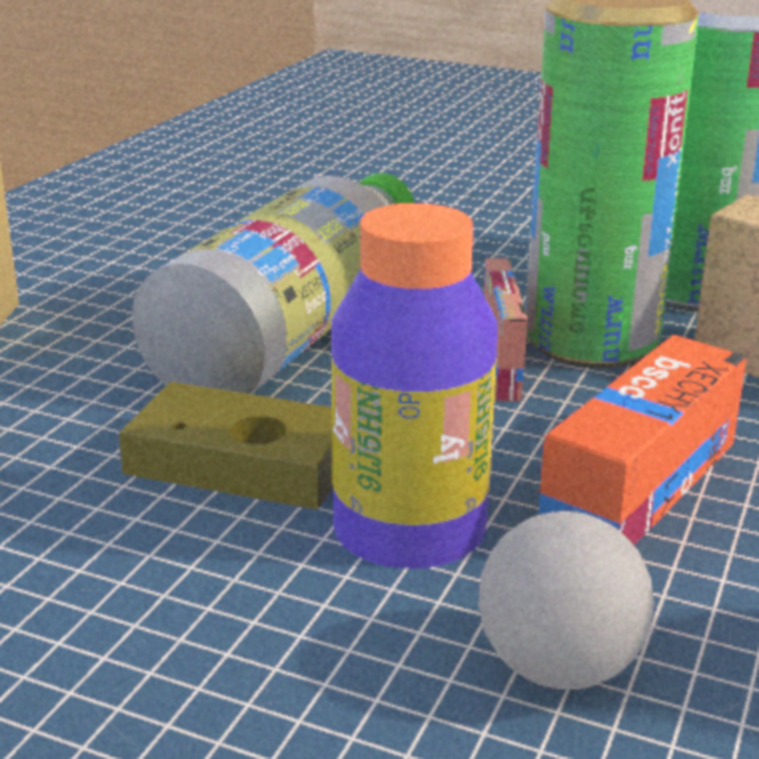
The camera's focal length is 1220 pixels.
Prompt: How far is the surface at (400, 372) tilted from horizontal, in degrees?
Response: 90

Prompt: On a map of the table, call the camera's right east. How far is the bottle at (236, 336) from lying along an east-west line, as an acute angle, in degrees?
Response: 65

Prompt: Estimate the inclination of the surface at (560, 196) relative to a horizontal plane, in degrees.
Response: 90

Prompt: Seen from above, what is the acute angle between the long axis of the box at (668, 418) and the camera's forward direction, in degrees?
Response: 37

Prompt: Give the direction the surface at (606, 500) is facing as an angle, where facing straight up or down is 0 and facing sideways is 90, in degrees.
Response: 90

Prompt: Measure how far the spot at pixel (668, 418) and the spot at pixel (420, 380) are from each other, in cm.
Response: 8.3

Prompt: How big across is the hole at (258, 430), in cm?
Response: 1.8

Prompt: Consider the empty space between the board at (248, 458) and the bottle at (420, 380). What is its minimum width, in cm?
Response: 0.6

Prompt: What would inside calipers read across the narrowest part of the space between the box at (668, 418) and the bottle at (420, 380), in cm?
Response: 1.5

